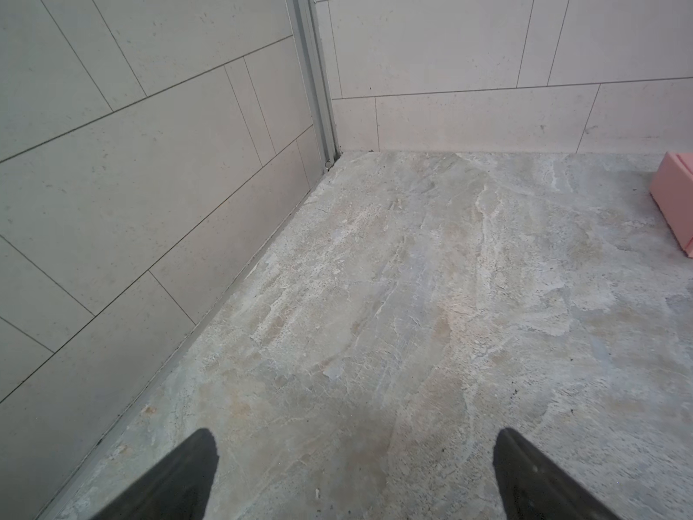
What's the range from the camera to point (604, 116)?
39.7 centimeters
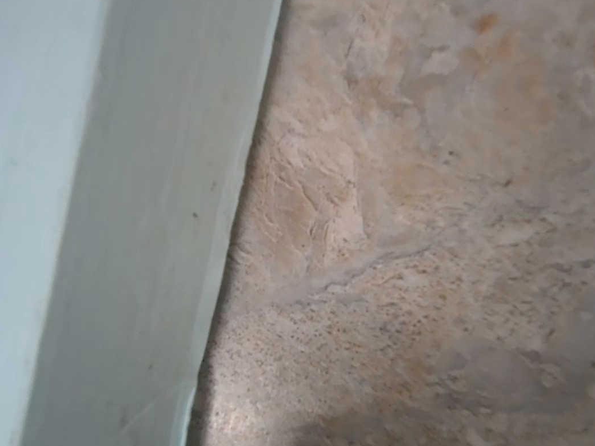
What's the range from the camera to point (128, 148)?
7.6 centimeters
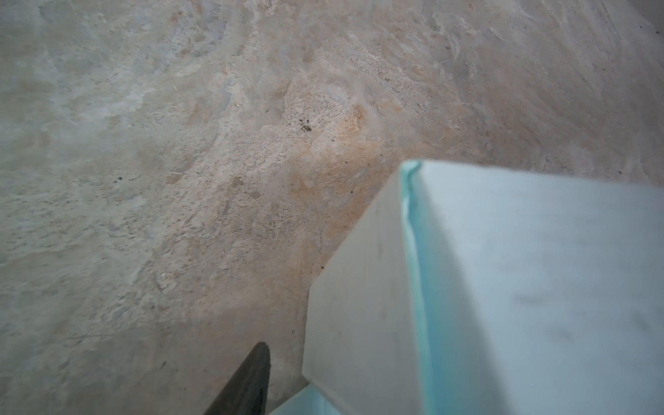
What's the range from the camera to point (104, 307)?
10.9 centimeters
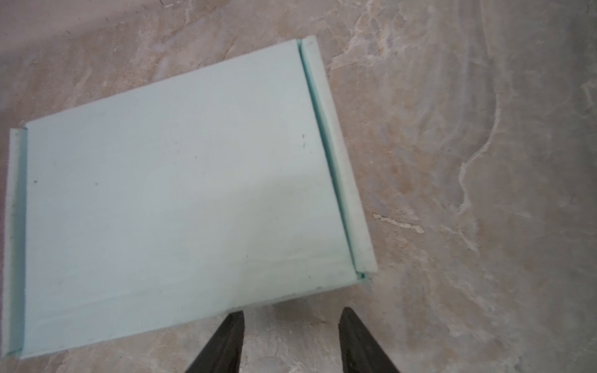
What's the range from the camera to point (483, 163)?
11.9 centimeters
